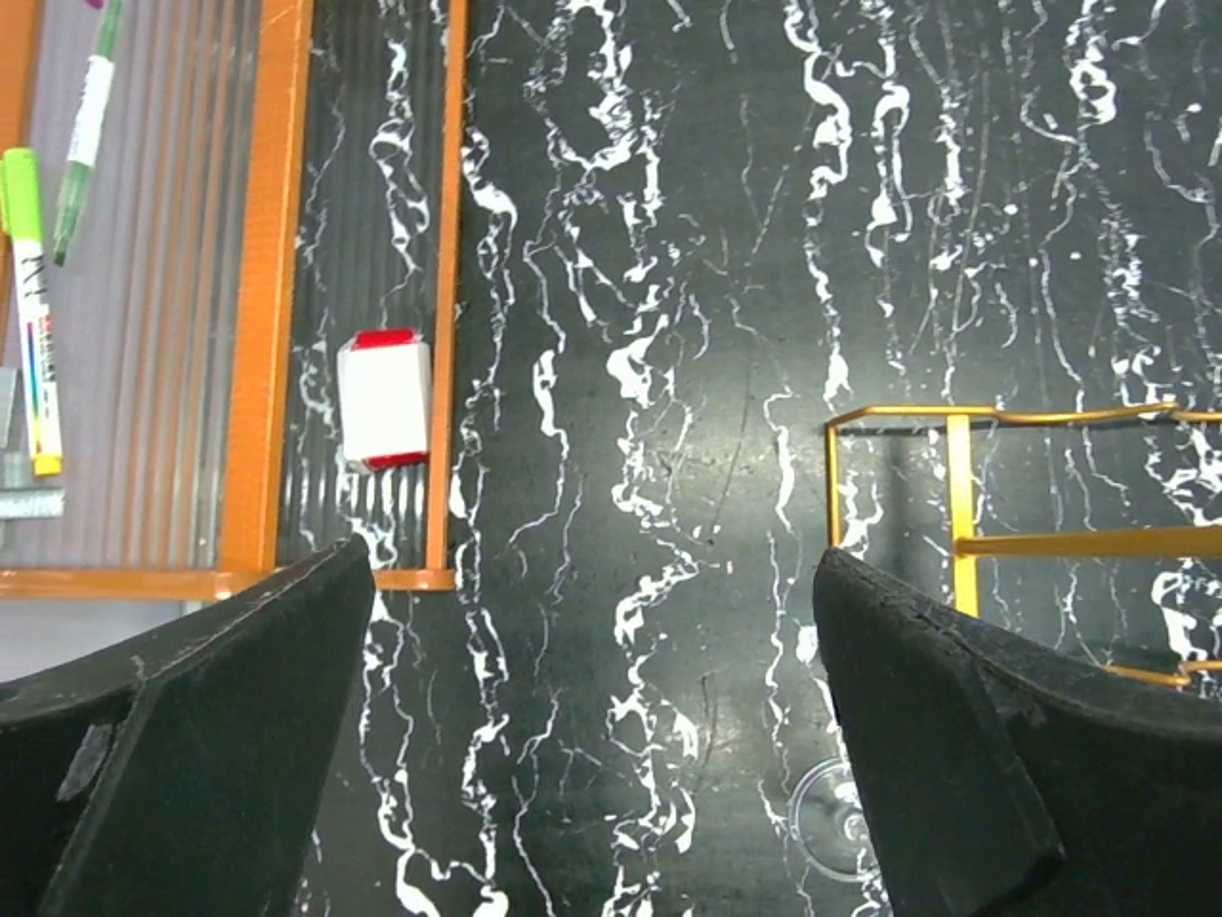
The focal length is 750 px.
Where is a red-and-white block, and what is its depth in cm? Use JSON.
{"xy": [384, 363], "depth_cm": 43.9}
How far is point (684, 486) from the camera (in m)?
0.45
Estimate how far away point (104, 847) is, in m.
0.07
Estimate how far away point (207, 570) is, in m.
0.28
